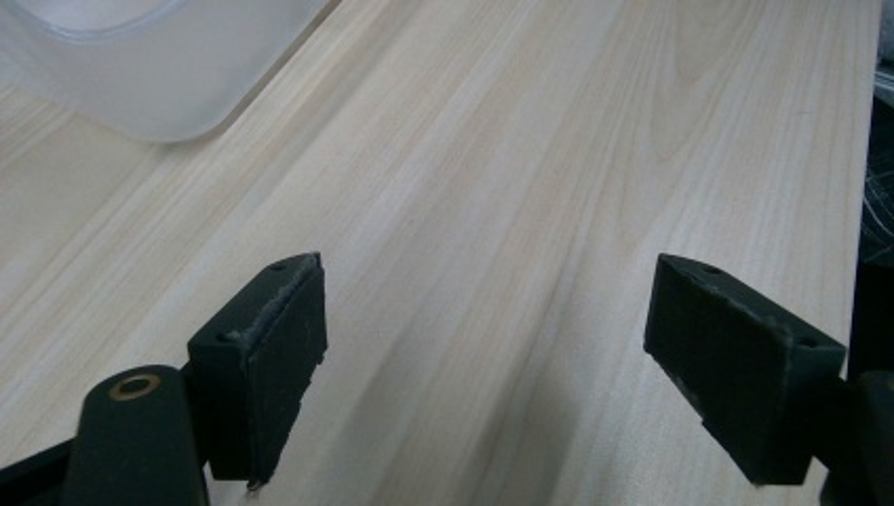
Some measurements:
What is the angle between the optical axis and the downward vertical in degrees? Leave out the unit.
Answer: 26
